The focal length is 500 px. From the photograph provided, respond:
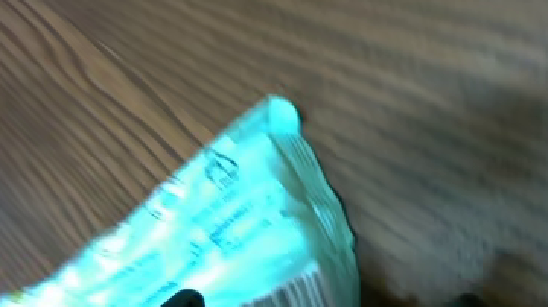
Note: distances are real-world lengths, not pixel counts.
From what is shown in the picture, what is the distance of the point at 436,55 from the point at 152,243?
0.099 m

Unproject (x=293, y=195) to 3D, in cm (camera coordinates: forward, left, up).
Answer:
(13.9, -0.6, -1.2)

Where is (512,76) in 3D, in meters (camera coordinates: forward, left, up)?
(0.132, -0.067, 0.022)

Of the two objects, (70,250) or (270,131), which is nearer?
(270,131)

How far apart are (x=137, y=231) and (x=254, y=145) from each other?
0.137 ft

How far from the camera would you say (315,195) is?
14.5 cm

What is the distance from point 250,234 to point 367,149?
0.043 m

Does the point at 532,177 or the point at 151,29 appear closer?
the point at 532,177

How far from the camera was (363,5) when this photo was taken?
0.509ft

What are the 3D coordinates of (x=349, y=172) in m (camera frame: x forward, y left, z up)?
(0.151, -0.024, -0.006)

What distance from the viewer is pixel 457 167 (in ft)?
0.447

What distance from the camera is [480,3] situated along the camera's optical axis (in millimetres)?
138

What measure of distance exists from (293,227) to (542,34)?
8.8cm

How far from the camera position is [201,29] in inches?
7.21

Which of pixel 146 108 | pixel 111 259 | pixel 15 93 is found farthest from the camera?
pixel 15 93

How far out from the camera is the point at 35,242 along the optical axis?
20.9 centimetres

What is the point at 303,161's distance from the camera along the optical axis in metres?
0.150

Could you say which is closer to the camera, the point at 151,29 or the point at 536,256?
the point at 536,256

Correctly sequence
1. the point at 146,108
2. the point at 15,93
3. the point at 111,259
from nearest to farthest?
the point at 111,259
the point at 146,108
the point at 15,93

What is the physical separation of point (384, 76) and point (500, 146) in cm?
4.0

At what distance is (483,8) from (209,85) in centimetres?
9.5

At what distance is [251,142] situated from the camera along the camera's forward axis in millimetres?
147

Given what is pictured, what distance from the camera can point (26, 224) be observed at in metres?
0.213
